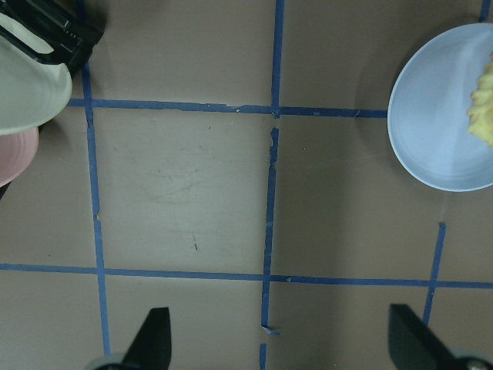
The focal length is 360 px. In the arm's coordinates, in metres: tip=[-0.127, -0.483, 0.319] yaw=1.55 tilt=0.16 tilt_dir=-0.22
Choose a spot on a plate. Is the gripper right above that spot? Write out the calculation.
Plate: pixel (434, 146)
Spot straight below the gripper: (265, 165)
Offset right in the image: about 0.220 m
Offset up in the image: about 0.026 m
Image right, in the arm's axes = (cos(yaw), sin(yaw)) = (cos(1.55), sin(1.55)) = (0.021, 1.000)
Image up, in the arm's axes = (-sin(yaw), cos(yaw)) = (-1.000, 0.021)
Move = offset right * image right + offset up * image up = 0.220 * (0.021, 1.000) + 0.026 * (-1.000, 0.021) = (-0.021, 0.221) m
New position = tip + move = (-0.127, -0.483) + (-0.021, 0.221) = (-0.148, -0.262) m
Distance to move = sqrt((-0.021)^2 + 0.221^2) = 0.222 m
Lined up (within 0.02 m)? 0.222 >= 0.02, so no
